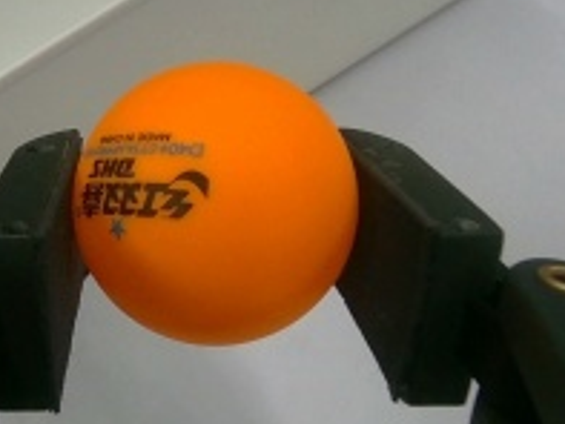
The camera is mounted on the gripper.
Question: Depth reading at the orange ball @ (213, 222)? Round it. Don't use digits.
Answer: eight centimetres

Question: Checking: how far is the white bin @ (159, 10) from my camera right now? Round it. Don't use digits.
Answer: eighteen centimetres

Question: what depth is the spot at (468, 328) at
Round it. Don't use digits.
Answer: eight centimetres

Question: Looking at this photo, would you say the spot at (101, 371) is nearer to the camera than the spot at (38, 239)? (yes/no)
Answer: no

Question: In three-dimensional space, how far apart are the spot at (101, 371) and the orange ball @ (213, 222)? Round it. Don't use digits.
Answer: sixteen centimetres

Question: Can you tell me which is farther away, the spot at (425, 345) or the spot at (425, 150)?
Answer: the spot at (425, 150)

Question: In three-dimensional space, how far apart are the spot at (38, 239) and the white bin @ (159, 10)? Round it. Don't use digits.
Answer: twelve centimetres

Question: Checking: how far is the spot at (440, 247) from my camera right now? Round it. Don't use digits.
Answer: eight centimetres

